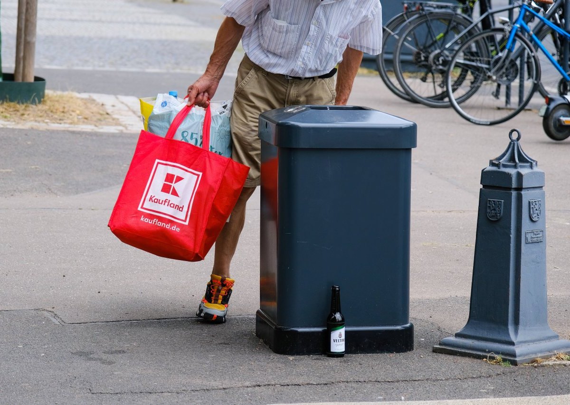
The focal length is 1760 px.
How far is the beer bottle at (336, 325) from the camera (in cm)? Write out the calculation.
Opposite edges: (335, 285), (335, 357)
Physical size ≈ 29.4 cm
Size in pixels = 357 - 285 = 72 px
Depth = focal length * physical size / size in pixels = 1760 * 29.4 / 72 = 718.7 cm
